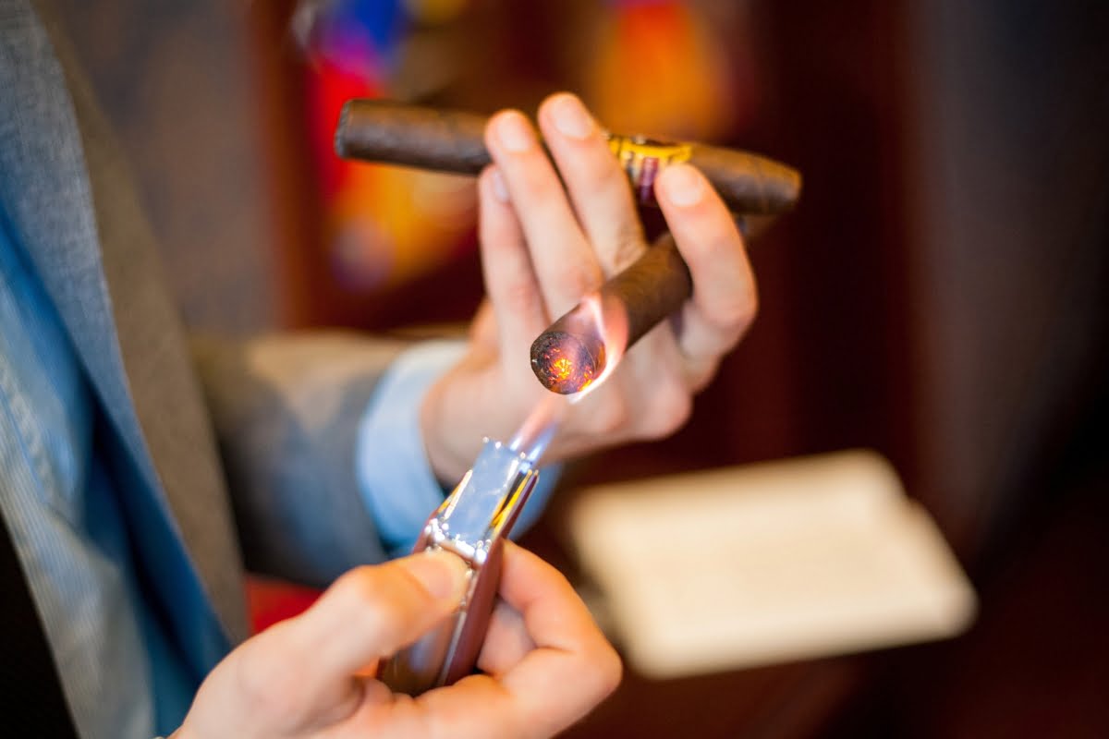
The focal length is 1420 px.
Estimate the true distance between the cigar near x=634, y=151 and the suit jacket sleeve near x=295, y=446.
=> 18.5 centimetres
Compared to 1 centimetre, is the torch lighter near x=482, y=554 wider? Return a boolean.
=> True
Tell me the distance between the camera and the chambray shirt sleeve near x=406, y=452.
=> 53.9 centimetres
